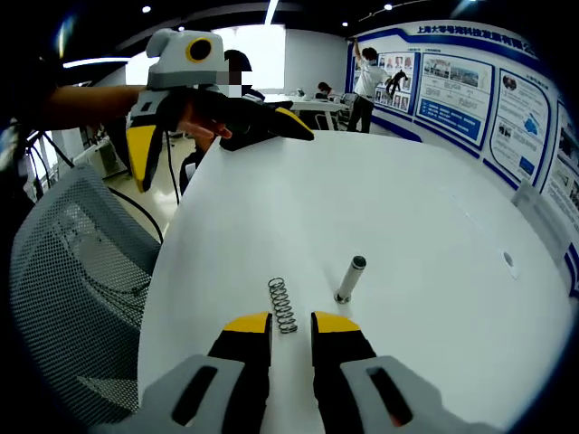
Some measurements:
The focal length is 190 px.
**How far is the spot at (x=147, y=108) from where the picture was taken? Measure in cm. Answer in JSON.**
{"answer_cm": 9.4}

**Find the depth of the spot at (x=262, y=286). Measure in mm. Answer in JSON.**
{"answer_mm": 180}

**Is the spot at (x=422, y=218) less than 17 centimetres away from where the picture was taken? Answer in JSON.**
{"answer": false}

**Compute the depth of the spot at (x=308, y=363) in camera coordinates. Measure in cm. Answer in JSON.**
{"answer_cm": 12.3}

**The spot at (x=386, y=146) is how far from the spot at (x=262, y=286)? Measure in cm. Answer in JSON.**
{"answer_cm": 62.4}

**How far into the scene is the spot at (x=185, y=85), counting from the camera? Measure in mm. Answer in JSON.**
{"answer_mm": 128}

